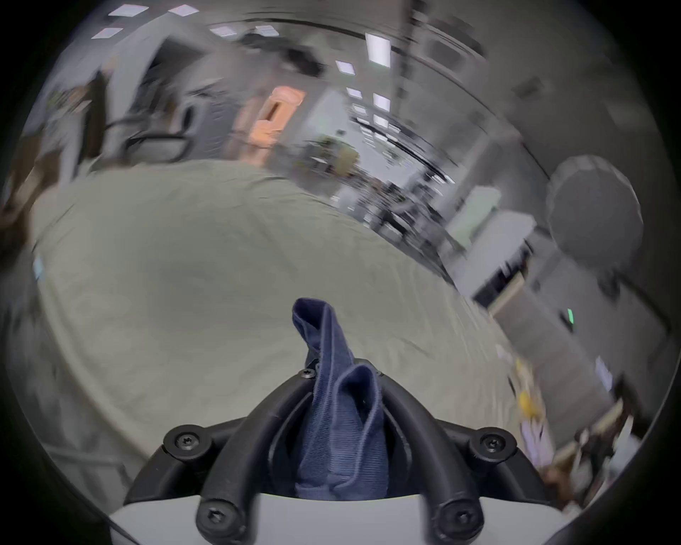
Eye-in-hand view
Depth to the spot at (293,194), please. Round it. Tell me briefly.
Approximately 100cm.

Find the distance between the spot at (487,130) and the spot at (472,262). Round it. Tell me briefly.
It comes to 346cm.

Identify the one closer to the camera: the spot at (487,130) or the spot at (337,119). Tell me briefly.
The spot at (487,130) is in front.

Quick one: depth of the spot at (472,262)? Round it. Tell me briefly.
Roughly 311cm from the viewpoint.

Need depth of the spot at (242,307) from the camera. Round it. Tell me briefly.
Approximately 30cm.

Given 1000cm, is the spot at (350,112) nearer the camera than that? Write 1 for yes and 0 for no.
1

